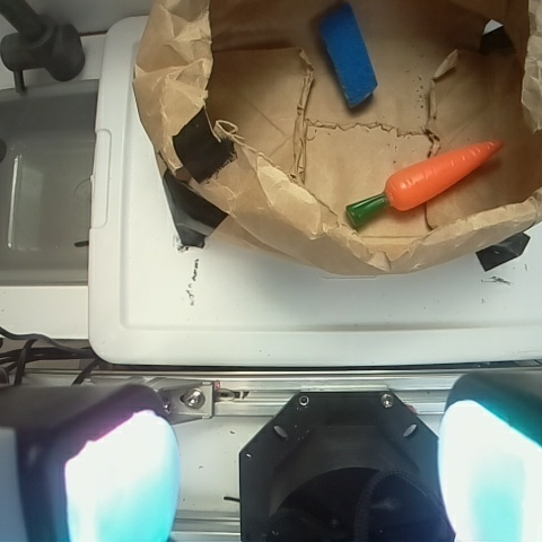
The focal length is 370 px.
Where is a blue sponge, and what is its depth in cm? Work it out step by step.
Position in the image: (342, 38)
Edge pixels: (332, 61), (366, 48)
Apparent size = sqrt((366 - 332)^2 + (61 - 48)^2) = 36 px
Real size ≈ 2.7 cm
Distance from the camera = focal length * real size / apparent size = 370 * 2.7 / 36 = 27.8 cm
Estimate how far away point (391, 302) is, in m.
0.28
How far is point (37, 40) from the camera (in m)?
0.28
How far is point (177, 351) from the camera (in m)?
0.28
